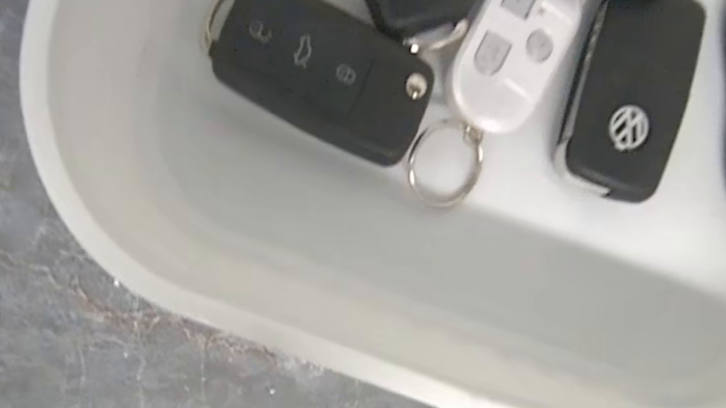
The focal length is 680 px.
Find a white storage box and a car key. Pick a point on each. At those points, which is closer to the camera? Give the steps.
White storage box: pixel (620, 330), depth ≈ 22.8 cm
Car key: pixel (299, 58), depth ≈ 19.4 cm
Depths: 19.4 < 22.8
Closer: car key
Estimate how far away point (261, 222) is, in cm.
21.3
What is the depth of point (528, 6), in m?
0.206
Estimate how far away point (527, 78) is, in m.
0.207
